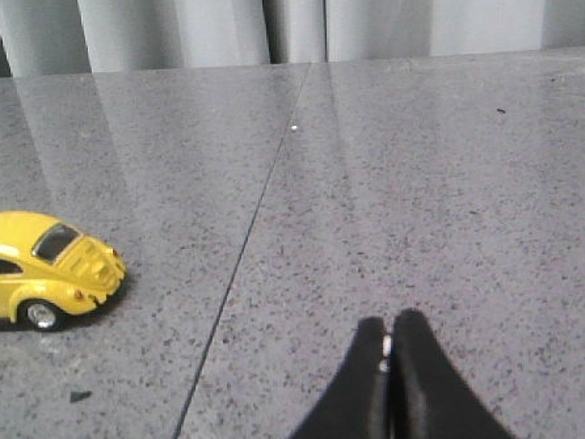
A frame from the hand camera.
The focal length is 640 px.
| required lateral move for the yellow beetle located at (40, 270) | left |
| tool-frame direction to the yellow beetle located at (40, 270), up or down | down |
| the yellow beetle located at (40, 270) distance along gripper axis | 14.4 centimetres |
